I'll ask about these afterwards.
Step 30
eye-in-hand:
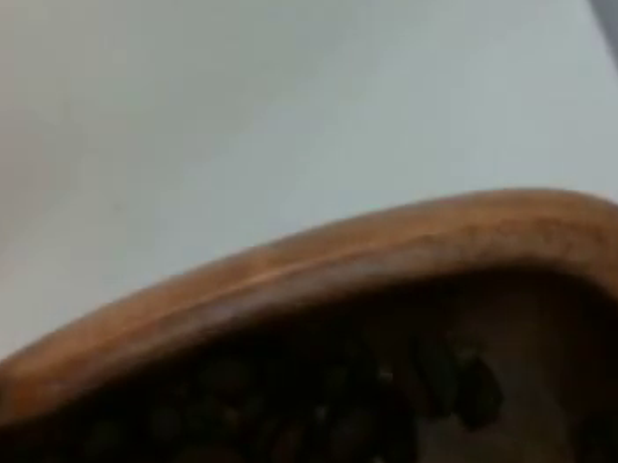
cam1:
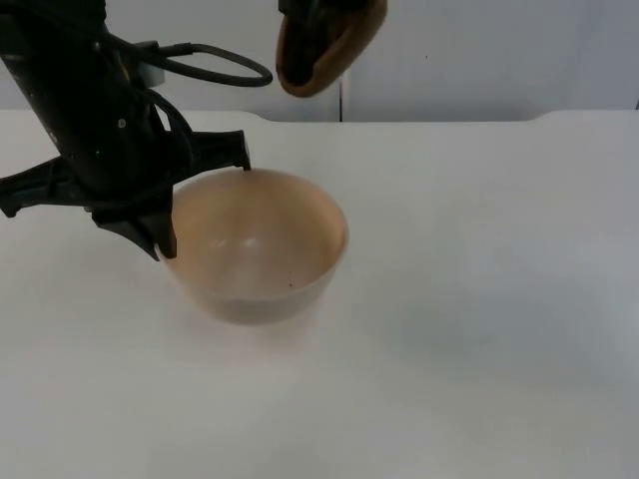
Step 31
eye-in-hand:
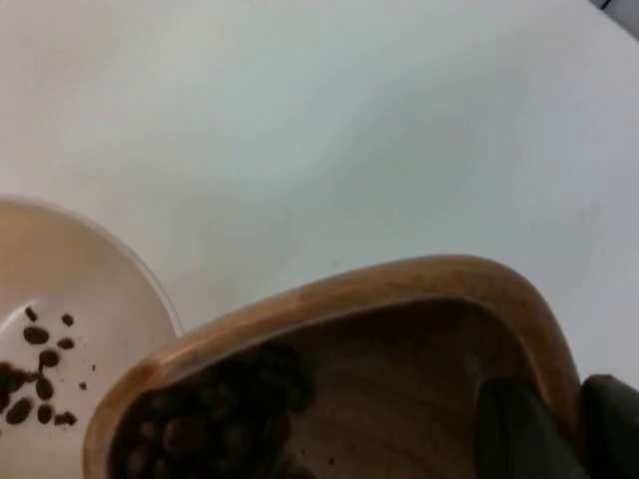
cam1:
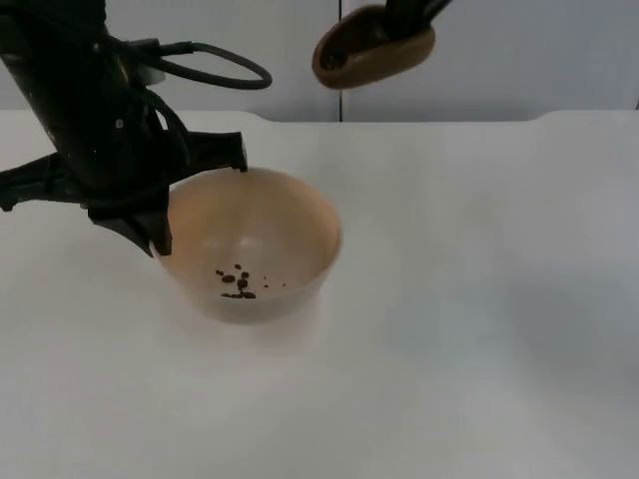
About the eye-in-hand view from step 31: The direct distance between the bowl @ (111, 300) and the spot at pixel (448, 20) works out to 25.6 centimeters.
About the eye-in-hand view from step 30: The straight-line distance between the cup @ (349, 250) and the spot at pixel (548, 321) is 3.0 centimeters.
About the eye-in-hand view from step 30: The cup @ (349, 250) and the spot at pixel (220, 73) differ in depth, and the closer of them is the cup @ (349, 250).
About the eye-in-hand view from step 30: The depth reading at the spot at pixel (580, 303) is 13.5 centimeters.
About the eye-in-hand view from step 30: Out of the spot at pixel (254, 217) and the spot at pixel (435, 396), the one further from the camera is the spot at pixel (254, 217).
